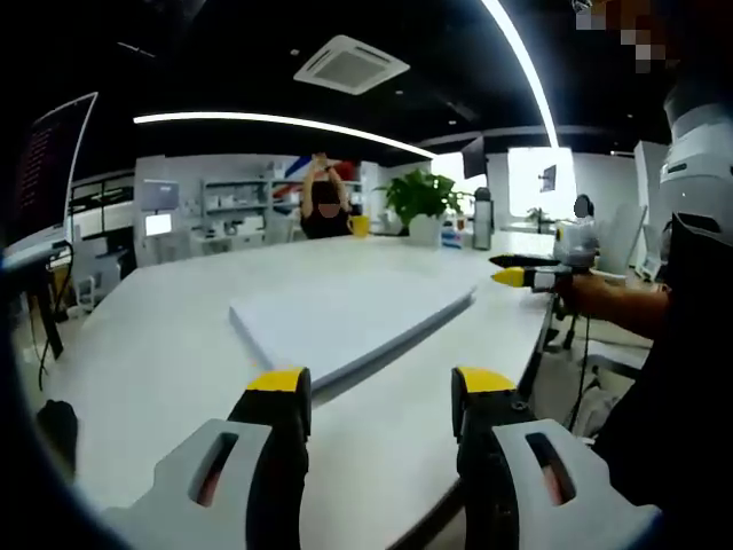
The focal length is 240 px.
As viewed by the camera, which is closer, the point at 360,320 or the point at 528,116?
the point at 360,320

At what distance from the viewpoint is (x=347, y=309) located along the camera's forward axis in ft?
0.927

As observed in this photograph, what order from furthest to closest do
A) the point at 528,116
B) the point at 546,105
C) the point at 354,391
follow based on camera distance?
the point at 528,116 > the point at 546,105 > the point at 354,391

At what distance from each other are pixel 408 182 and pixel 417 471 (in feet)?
3.053

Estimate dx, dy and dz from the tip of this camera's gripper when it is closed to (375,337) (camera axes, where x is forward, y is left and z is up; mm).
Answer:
(89, 0, -12)

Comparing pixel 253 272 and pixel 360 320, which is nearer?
pixel 360 320

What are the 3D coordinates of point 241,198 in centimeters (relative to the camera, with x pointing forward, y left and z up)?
(450.1, 295.8, 150.3)

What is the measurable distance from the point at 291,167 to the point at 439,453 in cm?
584.0

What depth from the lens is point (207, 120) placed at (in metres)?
2.880

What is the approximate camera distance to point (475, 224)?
0.826m

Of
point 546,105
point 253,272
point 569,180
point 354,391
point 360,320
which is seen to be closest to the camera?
point 354,391

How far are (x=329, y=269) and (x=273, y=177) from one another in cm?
515.7

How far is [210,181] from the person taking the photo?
3.828m

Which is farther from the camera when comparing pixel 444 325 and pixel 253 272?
pixel 253 272

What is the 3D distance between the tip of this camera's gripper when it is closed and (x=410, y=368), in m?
0.086

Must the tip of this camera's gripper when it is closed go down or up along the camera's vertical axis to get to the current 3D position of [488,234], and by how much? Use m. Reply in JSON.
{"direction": "up", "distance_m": 0.174}

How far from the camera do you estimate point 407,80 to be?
264.5cm

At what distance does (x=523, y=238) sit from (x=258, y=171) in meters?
5.324

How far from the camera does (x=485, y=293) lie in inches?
14.77

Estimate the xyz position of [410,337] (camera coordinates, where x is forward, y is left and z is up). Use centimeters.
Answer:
(25.0, -3.5, -7.4)

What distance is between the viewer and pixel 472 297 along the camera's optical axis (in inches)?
14.34

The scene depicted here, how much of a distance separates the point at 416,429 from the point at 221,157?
570.7 cm

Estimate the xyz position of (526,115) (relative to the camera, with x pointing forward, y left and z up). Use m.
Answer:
(3.242, -2.802, 2.884)

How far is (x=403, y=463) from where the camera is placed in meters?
0.101

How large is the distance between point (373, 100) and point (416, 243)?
345.4 centimetres

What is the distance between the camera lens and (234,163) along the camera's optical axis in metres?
4.246

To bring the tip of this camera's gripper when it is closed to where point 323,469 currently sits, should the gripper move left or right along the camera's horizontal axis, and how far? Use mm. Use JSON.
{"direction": "left", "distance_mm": 27}
